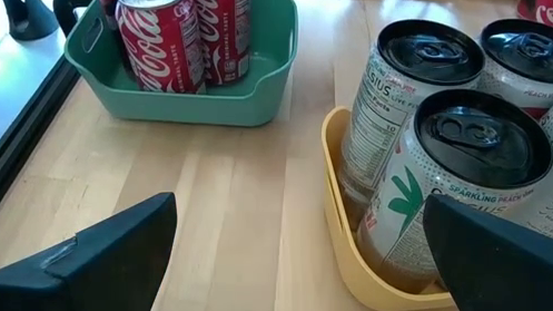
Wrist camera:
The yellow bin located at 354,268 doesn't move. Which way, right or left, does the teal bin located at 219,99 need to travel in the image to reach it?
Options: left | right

right

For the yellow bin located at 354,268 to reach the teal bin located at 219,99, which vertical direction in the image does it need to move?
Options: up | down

up

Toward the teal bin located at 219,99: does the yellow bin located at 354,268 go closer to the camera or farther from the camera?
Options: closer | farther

farther

